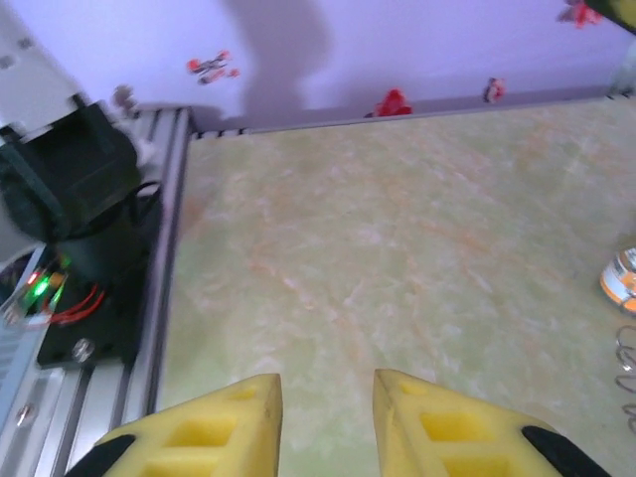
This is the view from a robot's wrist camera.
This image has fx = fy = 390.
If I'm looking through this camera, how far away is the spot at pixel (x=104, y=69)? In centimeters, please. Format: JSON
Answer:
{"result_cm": 53.3}
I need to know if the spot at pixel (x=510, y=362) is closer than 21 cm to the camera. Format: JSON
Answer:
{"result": false}
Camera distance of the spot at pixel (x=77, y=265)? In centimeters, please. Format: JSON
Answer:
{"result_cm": 30.6}
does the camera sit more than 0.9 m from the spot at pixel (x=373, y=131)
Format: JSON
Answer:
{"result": false}
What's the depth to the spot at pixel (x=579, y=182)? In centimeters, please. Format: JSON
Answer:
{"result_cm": 44.6}
